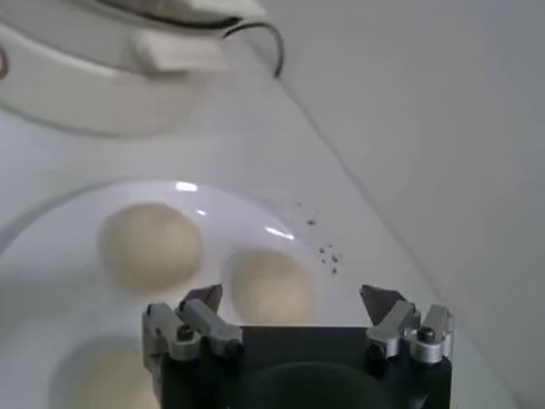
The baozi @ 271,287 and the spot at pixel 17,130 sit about 27.5 cm from each other.
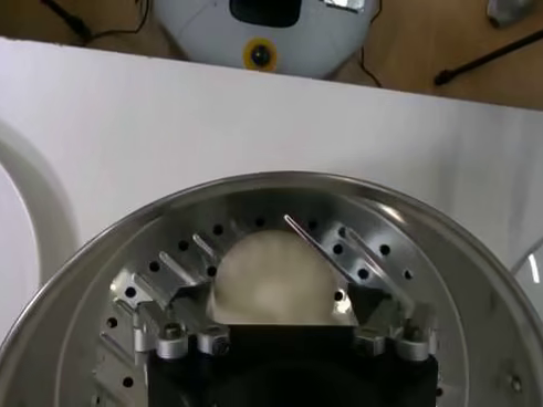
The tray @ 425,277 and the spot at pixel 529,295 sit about 26.7 cm from each other.
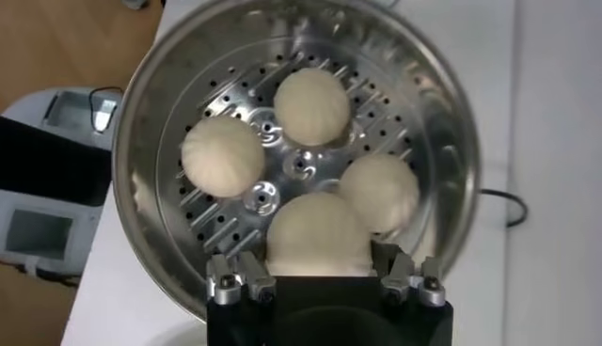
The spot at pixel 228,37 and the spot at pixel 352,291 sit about 26.5 cm from each other.
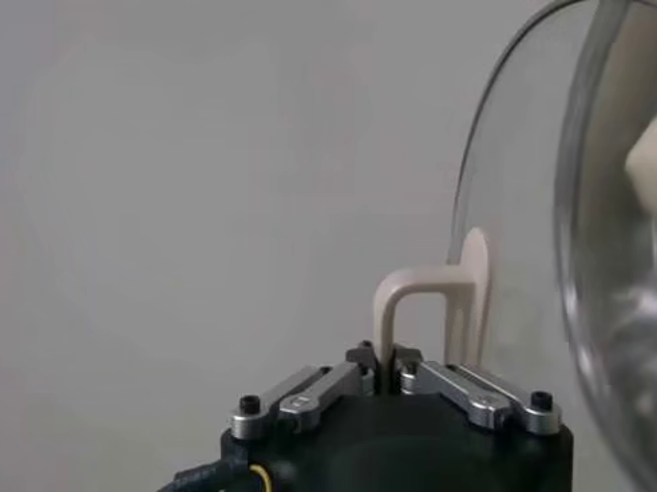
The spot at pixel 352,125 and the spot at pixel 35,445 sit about 63.1 cm from each other.
